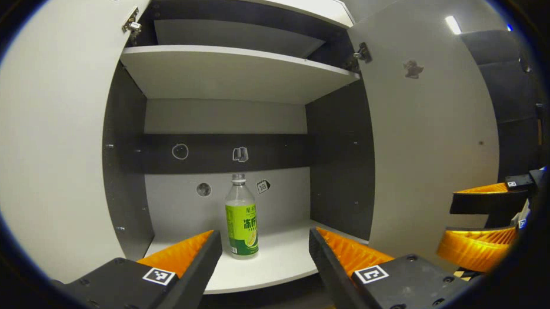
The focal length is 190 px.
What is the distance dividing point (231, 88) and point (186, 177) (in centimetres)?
29.3

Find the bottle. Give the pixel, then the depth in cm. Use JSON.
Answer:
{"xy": [241, 217], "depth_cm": 34.5}

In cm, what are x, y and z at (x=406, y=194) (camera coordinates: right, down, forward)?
(24.7, 8.8, 28.3)

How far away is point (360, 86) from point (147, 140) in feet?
1.85

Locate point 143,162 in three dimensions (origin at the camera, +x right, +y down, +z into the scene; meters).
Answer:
(-0.345, 0.030, 0.408)

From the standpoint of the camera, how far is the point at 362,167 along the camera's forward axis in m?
0.40

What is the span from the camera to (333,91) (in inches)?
19.06

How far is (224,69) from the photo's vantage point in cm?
32.9

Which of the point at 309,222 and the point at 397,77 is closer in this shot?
the point at 397,77

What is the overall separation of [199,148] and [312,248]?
42.7cm

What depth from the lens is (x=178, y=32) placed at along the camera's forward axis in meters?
0.34

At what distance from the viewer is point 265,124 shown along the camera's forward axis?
559mm

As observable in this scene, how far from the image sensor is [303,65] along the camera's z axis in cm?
33.4

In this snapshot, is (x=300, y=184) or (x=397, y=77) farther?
(x=300, y=184)

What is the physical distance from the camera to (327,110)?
0.52 meters

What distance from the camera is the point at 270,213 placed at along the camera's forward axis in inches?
22.05

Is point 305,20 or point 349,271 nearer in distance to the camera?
point 349,271

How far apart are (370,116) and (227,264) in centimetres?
47.7
